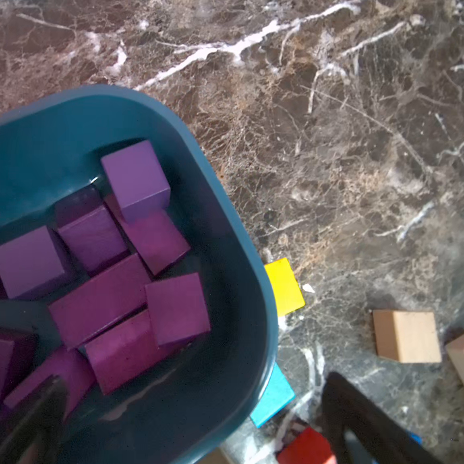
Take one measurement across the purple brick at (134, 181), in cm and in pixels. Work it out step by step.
True span ≈ 2.9 cm
Edges: (113, 191), (162, 170)
Apparent span = √((162 − 113)² + (191 − 170)²) = 53 px
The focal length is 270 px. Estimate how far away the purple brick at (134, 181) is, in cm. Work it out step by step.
Depth = focal length × true span / apparent span = 270 × 2.9 / 53 = 14.8 cm
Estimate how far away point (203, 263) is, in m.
0.184
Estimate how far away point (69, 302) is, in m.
0.158
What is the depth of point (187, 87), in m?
0.220
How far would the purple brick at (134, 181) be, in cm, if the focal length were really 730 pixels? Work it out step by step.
Depth = focal length × true span / apparent span = 730 × 2.9 / 53 = 39.9 cm
